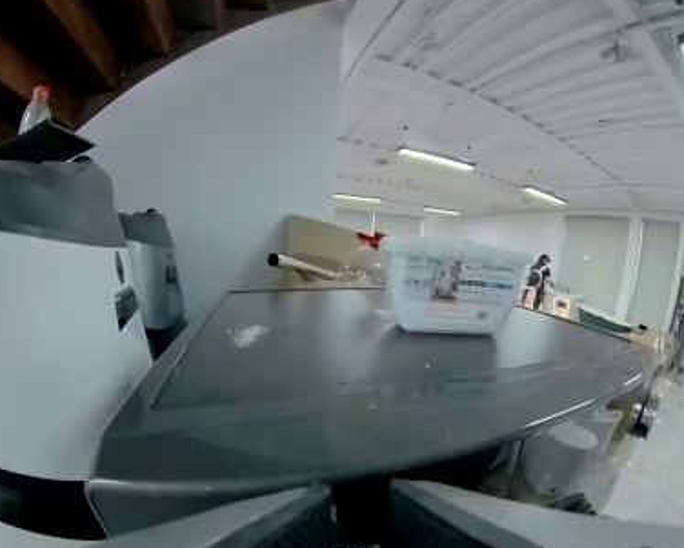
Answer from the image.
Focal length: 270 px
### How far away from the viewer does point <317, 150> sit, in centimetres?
153 cm

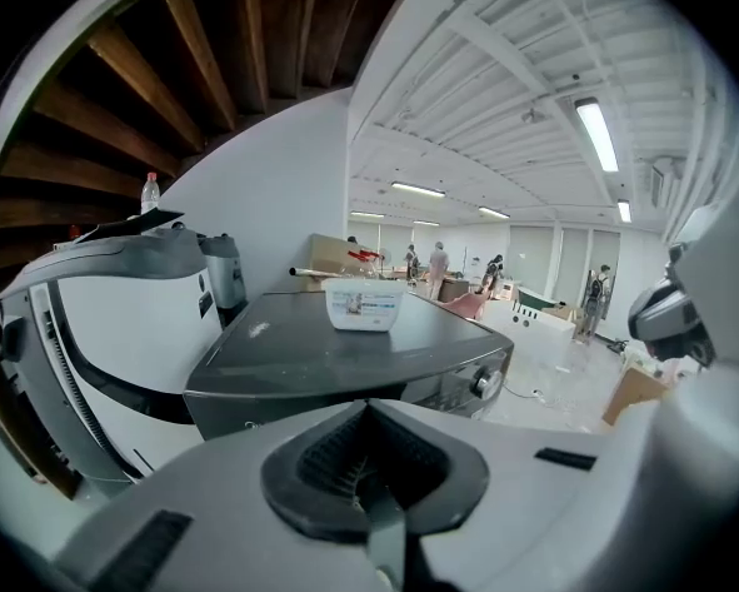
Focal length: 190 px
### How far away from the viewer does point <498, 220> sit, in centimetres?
472 cm

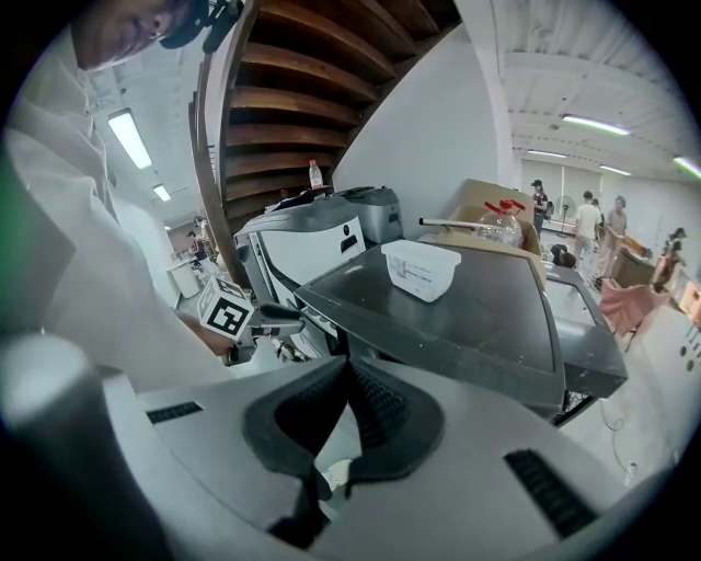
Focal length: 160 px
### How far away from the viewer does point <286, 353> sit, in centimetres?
119 cm

